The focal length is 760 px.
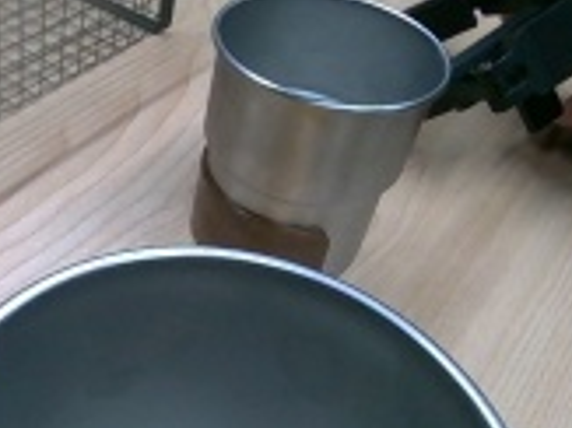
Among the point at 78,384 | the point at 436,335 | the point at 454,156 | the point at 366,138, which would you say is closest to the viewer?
the point at 78,384

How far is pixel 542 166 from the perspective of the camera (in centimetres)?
38.9

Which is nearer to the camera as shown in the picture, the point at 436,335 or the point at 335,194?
the point at 335,194

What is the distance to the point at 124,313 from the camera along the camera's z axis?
0.429ft

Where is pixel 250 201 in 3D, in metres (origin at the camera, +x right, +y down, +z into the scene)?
(-0.013, -0.004, 0.265)

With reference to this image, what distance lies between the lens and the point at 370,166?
0.253 m

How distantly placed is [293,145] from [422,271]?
9.8cm

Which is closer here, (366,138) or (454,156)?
(366,138)

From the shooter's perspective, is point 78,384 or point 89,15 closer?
point 78,384

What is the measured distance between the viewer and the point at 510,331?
300mm

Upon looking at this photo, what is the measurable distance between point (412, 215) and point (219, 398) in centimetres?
20.2

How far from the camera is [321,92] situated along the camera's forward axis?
0.307 metres

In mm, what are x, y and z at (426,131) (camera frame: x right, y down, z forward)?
(66, -40, 391)

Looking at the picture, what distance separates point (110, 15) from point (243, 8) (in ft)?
0.551

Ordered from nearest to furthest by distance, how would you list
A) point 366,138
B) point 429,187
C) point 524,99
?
point 366,138
point 524,99
point 429,187

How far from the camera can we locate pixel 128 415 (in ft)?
0.487

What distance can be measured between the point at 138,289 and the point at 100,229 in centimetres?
16.7

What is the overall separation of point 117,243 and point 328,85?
0.101 metres

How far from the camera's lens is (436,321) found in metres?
0.295

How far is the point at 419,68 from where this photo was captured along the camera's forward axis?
277mm

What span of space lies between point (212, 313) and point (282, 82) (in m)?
0.180

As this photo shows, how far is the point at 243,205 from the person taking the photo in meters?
0.267

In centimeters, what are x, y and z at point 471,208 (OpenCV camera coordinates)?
(7.8, -0.2, 35.2)
